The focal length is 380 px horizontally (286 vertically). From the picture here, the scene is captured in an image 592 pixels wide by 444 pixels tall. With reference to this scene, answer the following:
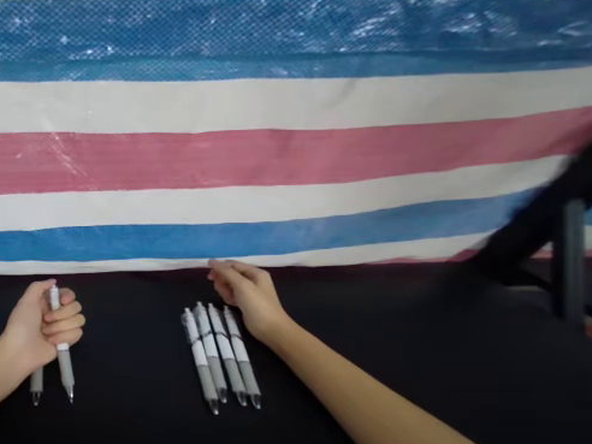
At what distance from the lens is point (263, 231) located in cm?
47.0

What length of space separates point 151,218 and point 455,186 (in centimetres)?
34.5

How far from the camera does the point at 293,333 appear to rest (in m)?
0.43

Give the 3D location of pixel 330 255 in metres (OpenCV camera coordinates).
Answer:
(0.038, 0.056, 0.571)

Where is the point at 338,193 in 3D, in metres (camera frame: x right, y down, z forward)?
(0.040, -0.040, 0.473)

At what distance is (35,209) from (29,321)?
0.14 meters

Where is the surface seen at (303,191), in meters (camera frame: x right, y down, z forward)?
(0.007, -0.041, 0.448)

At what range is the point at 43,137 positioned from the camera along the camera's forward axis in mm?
276

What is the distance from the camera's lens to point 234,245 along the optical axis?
472mm

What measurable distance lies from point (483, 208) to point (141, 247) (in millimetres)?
432

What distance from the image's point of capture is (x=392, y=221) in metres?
0.56

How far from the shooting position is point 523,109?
501 millimetres

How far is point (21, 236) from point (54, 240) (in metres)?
0.04

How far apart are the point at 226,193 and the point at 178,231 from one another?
0.07 meters

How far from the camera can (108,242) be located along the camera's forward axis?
0.39m

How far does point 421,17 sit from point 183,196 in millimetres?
236

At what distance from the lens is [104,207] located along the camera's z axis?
1.134 ft

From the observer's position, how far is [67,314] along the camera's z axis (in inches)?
12.79
